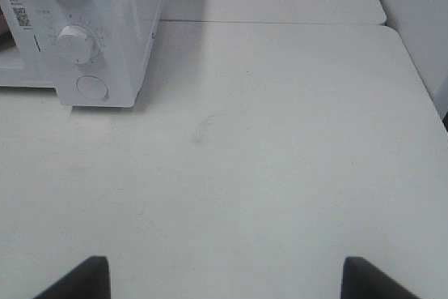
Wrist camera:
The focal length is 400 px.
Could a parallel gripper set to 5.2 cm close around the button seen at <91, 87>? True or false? True
